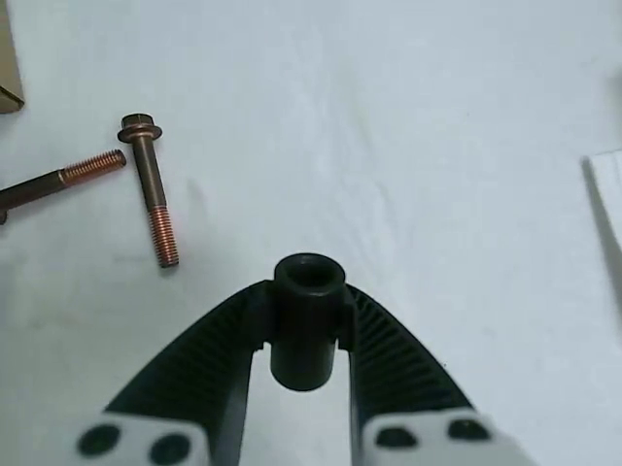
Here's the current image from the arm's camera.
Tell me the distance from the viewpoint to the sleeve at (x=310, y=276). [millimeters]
approximately 131 mm
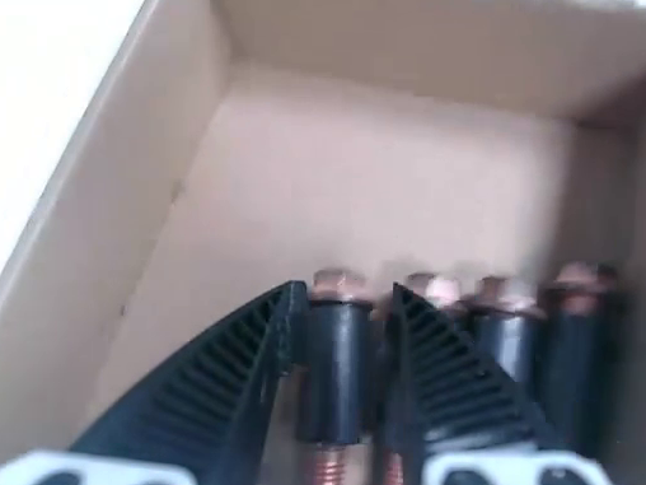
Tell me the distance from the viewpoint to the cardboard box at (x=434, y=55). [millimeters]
approximately 178 mm
